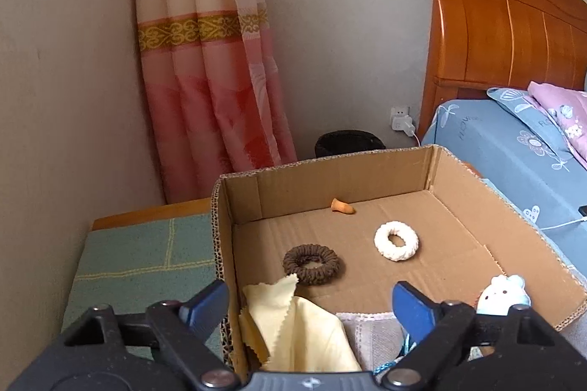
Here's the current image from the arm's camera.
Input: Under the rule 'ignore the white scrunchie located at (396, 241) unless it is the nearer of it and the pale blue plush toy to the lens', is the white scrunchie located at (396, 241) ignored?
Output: Yes.
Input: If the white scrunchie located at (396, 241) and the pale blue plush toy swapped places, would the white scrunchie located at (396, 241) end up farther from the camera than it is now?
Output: No.
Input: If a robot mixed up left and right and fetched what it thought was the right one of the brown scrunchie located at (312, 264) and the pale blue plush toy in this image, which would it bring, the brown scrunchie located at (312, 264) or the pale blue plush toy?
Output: The brown scrunchie.
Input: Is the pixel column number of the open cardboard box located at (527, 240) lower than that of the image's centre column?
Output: No.
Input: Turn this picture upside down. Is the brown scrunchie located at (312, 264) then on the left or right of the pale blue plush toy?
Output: Right.
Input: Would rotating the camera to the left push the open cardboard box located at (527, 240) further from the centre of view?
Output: Yes.
